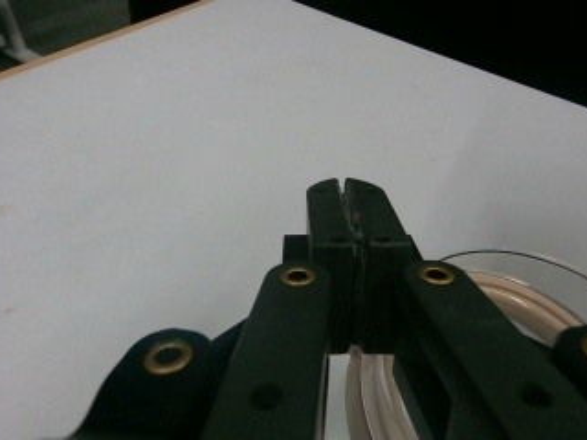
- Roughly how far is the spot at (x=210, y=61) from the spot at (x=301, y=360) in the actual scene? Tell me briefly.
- distance from the spot at (x=210, y=61) to the spot at (x=301, y=360) is roughly 38.2 cm
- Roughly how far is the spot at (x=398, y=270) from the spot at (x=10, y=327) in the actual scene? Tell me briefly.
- distance from the spot at (x=398, y=270) to the spot at (x=10, y=327) is roughly 19.5 cm
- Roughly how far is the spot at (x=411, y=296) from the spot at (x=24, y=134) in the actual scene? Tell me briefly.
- distance from the spot at (x=411, y=296) to the spot at (x=24, y=134) is roughly 30.6 cm
